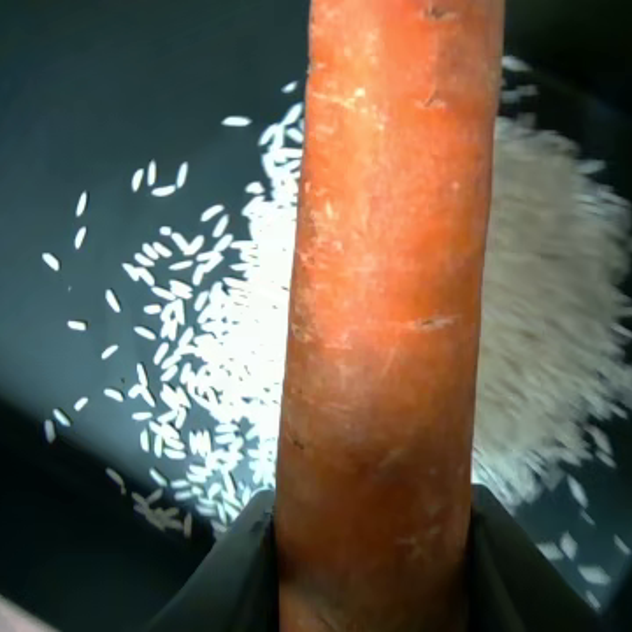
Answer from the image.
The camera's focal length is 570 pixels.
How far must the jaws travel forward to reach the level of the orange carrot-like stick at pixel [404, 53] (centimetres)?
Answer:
Roughly 0.5 centimetres.
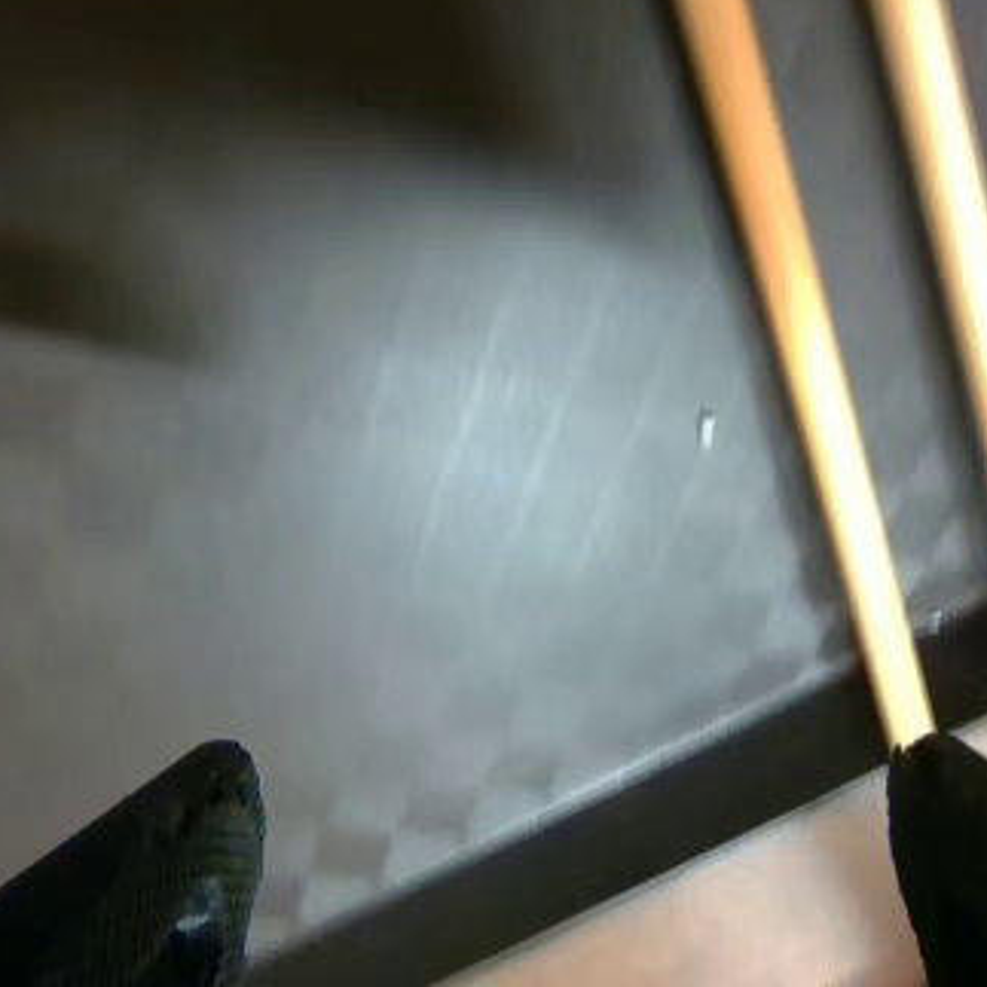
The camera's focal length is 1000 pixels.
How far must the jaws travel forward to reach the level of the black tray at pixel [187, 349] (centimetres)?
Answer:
Roughly 5.0 centimetres.
